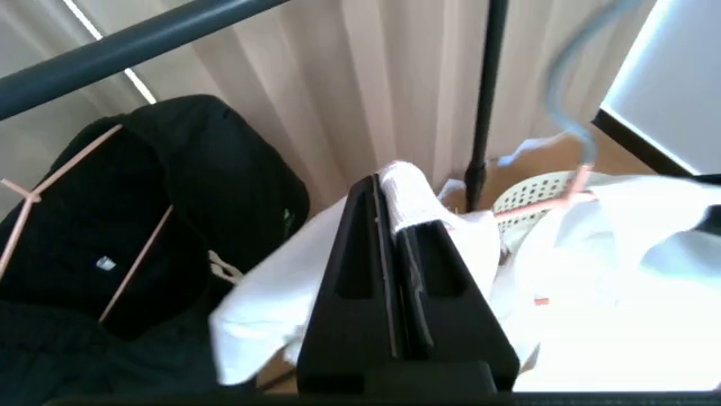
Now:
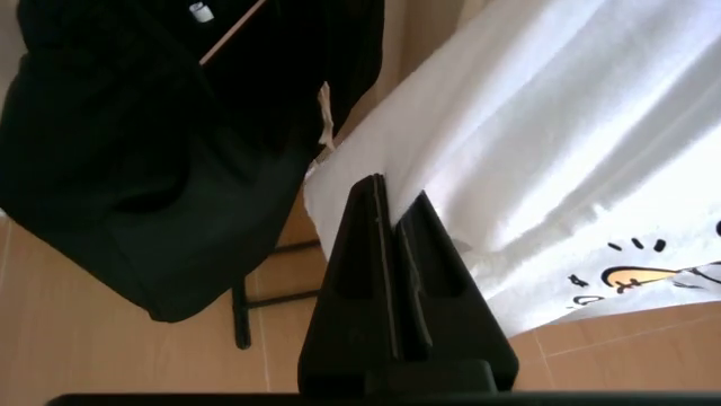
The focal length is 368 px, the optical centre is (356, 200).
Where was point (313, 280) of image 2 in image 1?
hidden
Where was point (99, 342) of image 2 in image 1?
out of view
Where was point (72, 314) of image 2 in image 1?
out of view
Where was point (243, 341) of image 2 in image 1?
out of view
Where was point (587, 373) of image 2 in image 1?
out of view
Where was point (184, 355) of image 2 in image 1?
out of view
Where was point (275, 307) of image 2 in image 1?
out of view
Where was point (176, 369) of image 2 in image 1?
out of view
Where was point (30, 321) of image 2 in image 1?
out of view
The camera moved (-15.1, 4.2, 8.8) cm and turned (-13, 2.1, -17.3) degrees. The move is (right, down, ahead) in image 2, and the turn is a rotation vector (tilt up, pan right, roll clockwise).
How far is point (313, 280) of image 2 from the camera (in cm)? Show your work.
Same point in image 1: hidden, so can't triangulate
Estimated depth ≈ 120.5 cm
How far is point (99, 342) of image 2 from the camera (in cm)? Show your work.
Same point in image 1: out of view, so can't triangulate
Estimated depth ≈ 111.4 cm
